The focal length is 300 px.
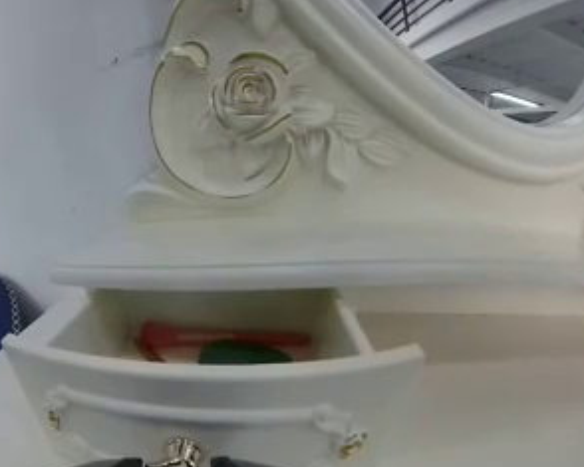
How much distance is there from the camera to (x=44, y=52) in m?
0.237

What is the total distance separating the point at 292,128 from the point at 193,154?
0.083m

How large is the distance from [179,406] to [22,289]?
35.3 cm

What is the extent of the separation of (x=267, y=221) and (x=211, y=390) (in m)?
0.183

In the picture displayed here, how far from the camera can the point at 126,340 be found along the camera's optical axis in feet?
0.560

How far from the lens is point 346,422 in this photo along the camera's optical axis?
10.9 centimetres

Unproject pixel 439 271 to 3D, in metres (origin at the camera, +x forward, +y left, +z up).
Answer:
(0.159, -0.076, -0.016)

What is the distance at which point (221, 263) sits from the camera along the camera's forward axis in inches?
5.46

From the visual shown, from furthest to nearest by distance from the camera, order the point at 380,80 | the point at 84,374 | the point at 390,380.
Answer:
the point at 380,80, the point at 390,380, the point at 84,374

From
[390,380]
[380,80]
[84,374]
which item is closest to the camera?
[84,374]

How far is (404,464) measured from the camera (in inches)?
5.37

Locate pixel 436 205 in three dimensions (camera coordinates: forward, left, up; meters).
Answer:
(0.287, -0.129, 0.028)

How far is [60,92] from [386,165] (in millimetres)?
316

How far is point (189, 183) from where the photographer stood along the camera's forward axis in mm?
248

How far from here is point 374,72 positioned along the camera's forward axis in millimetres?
245

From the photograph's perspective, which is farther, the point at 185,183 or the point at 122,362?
the point at 185,183

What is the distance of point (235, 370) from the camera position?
0.095 metres

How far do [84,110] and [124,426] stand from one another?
0.302 meters

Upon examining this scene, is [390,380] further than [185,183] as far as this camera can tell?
No

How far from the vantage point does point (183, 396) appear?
0.293ft

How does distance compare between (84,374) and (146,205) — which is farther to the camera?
(146,205)

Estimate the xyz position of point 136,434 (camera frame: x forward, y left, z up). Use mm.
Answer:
(86, 56, -76)

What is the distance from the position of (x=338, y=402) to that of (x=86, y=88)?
337 mm
